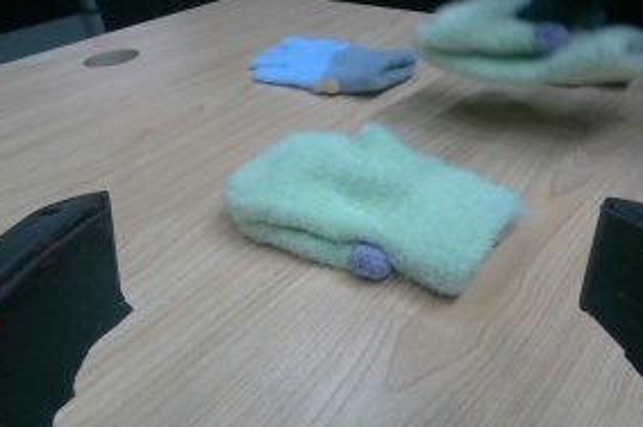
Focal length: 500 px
the cloth seen at 335,194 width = 10 centimetres.
